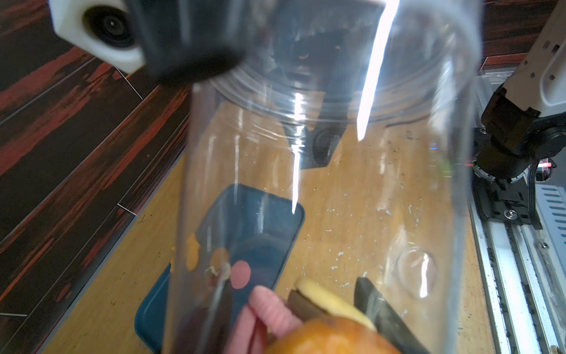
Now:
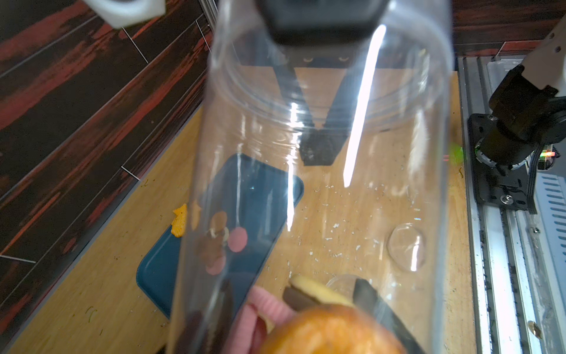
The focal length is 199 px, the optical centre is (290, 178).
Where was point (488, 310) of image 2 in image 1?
[507, 335]
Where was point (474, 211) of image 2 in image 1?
[479, 228]
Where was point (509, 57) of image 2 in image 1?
[492, 70]
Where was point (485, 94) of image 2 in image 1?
[476, 108]
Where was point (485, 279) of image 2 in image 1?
[500, 301]
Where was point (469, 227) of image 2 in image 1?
[476, 245]
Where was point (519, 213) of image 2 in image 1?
[525, 228]
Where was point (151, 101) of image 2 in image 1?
[147, 135]
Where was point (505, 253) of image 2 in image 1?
[516, 271]
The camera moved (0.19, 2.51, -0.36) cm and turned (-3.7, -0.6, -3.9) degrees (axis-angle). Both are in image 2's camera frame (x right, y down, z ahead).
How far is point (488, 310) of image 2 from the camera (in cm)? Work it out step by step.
In image 1: (507, 335)
Lens distortion: small, but non-square pixels can throw off triangulation
Depth ≈ 26.3 cm
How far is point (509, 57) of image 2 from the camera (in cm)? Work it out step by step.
In image 1: (492, 70)
Lens distortion: small, but non-square pixels can throw off triangulation
Depth ≈ 49.0 cm
